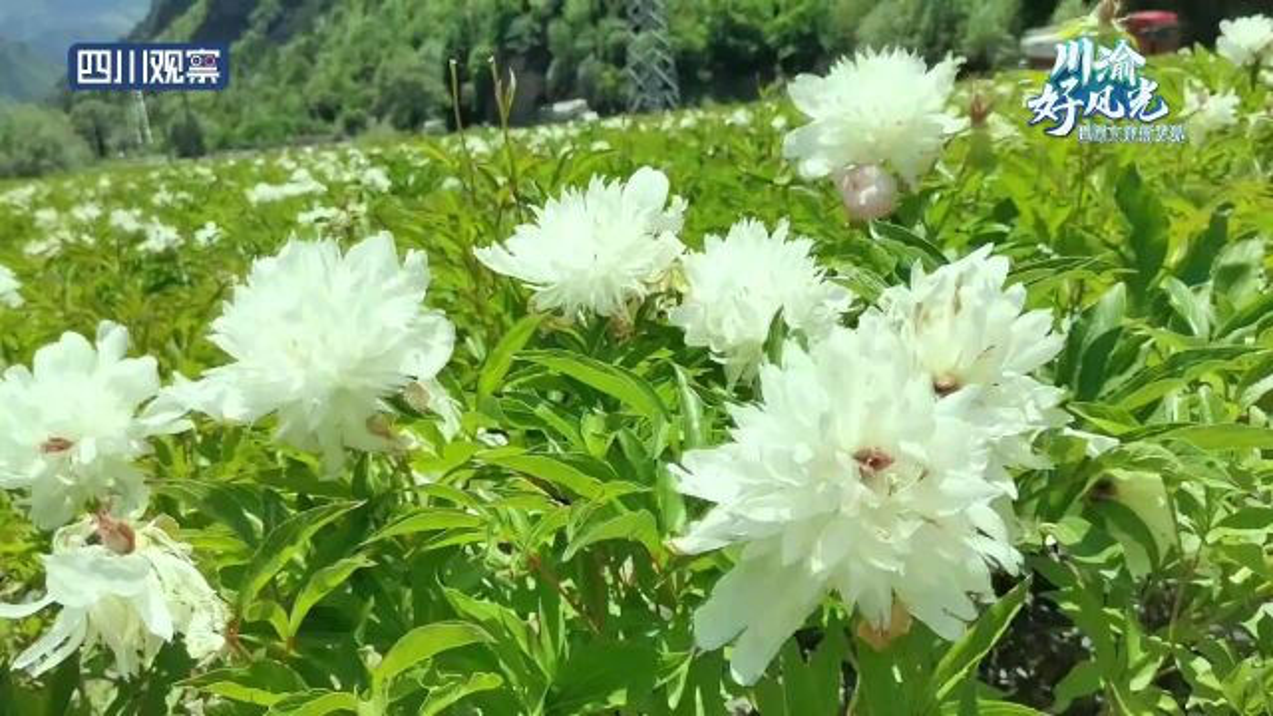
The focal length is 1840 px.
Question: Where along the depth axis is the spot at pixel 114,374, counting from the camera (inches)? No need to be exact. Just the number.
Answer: 33

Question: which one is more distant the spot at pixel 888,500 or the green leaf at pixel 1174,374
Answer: green leaf at pixel 1174,374

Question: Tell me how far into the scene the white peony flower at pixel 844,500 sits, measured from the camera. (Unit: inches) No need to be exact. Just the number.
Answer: 27

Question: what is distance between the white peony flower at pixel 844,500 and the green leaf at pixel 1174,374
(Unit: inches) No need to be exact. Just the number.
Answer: 11

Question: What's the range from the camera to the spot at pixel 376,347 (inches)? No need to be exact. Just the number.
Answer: 32

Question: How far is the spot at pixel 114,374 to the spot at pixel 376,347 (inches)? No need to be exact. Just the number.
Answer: 5

